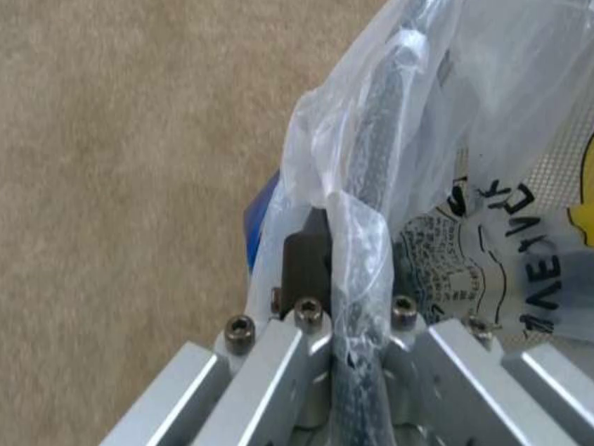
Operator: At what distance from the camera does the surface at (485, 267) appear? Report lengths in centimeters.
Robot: 24.7 centimeters
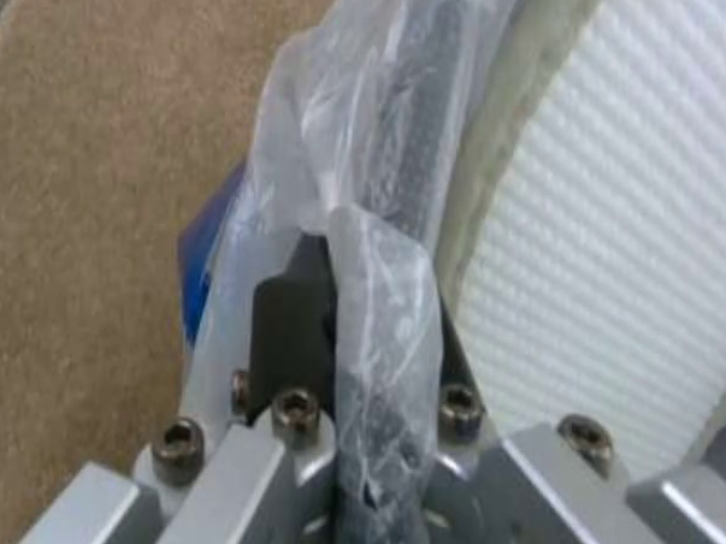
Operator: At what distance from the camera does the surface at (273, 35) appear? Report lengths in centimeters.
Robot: 49.6 centimeters
